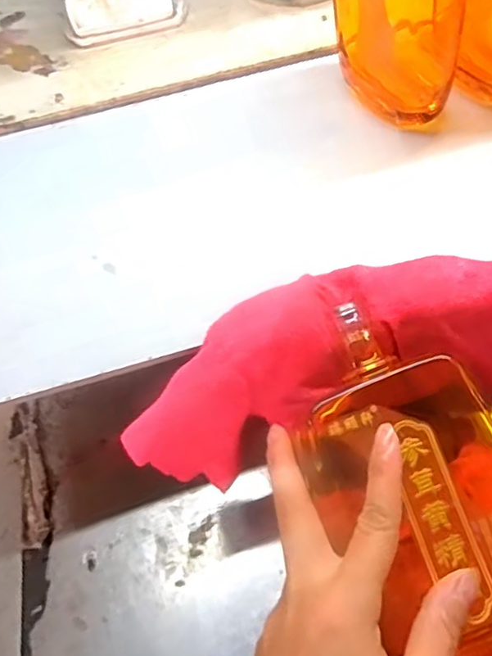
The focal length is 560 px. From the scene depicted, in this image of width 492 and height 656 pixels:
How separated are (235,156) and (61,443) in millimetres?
256

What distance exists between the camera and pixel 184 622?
0.374 meters

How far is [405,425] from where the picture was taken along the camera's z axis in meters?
0.275

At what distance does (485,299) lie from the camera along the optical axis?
0.292 m

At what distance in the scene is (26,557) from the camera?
0.421 m

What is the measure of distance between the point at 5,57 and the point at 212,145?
219mm

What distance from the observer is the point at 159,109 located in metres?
0.453

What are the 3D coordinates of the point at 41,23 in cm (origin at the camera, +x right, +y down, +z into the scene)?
(-18.9, -28.8, 53.3)

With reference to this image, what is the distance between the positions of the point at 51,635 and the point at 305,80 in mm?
426

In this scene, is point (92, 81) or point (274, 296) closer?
point (274, 296)

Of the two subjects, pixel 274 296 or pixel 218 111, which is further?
pixel 218 111

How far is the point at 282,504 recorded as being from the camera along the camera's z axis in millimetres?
277

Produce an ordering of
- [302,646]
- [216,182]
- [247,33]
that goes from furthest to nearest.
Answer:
[247,33], [216,182], [302,646]

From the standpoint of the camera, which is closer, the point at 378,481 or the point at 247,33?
the point at 378,481

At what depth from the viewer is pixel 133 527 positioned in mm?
418

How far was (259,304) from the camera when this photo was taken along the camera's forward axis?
0.305 meters

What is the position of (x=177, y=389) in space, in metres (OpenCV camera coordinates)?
(-0.034, 0.031, 0.310)

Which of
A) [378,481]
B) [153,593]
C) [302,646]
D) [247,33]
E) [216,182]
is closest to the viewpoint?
[302,646]

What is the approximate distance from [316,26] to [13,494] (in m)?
0.438

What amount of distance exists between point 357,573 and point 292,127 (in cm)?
32.3

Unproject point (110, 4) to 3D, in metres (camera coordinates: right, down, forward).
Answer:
(-0.114, -0.280, 0.478)

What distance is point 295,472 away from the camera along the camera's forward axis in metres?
0.285

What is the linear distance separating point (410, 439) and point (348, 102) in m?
0.274
